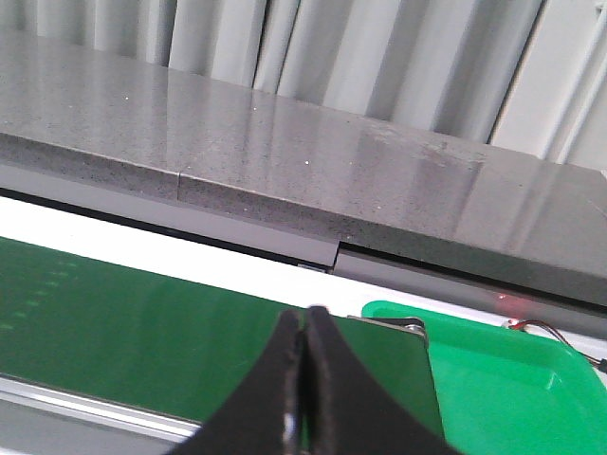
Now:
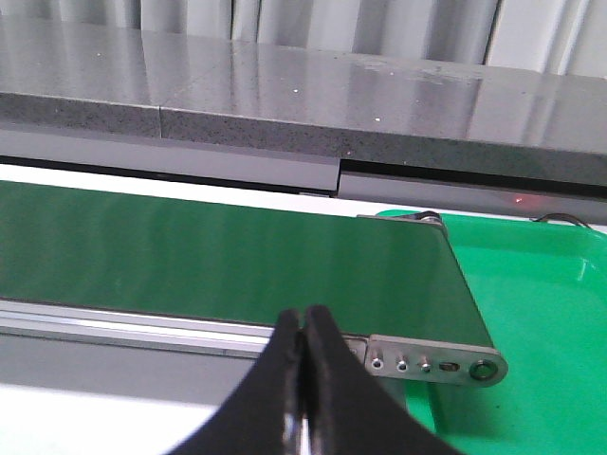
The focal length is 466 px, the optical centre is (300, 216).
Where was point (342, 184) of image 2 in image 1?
[339, 262]
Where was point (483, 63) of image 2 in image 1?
[487, 142]
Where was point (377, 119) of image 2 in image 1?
[378, 207]
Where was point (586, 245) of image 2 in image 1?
[557, 358]
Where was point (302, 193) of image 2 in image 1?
[300, 265]
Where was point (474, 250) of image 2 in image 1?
[453, 350]
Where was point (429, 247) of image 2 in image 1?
[408, 361]
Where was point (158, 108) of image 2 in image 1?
[178, 174]
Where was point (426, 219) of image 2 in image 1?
[410, 327]
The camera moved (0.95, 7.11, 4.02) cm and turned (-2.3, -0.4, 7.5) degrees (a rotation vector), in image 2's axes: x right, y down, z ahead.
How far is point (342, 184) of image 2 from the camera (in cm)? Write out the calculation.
Same point in image 1: (339, 262)
Lens distortion: small
Without the rotation = (339, 262) rotated by (2.3, 0.4, -7.5) degrees = (347, 238)
Disparity in y = 238 - 184 = 54 px
Pixels from centre = 238 - 216 = 22 px
Depth = (focal length · move down - pixels from centre · move ahead) / disparity = (466 · 7.11 - 22 · 4.02) / 54 = (3313.26 - 88.44) / 54 = 3224.82 / 54 = 59.7 cm
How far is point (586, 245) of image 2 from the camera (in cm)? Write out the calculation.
Same point in image 1: (557, 358)
Lens distortion: small
Without the rotation = (557, 358) rotated by (2.3, 0.4, -7.5) degrees = (574, 304)
Disparity in y = 304 - 245 = 59 px
Pixels from centre = 304 - 216 = 88 px
Depth = (focal length · move down - pixels from centre · move ahead) / disparity = (466 · 7.11 - 88 · 4.02) / 59 = (3313.26 - 353.76) / 59 = 2959.5 / 59 = 50.2 cm
